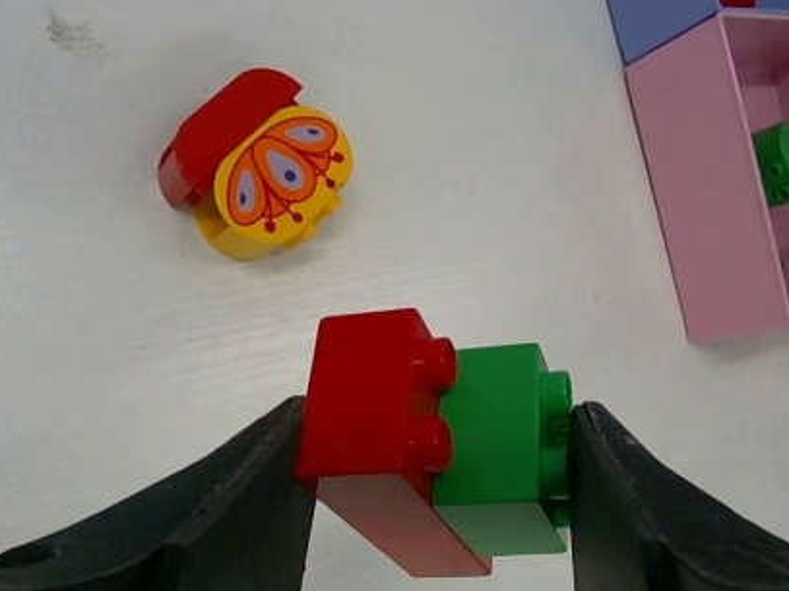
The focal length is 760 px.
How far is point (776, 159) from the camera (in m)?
0.458
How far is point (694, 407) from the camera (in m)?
0.438
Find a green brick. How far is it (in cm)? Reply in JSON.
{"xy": [503, 493], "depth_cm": 12.9}
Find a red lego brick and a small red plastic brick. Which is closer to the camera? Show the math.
Red lego brick: at (375, 446), depth ~ 12.1 cm
Small red plastic brick: at (262, 92), depth ~ 28.7 cm
Comparison: 12.1 < 28.7
Closer to the camera: red lego brick
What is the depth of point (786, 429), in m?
0.480
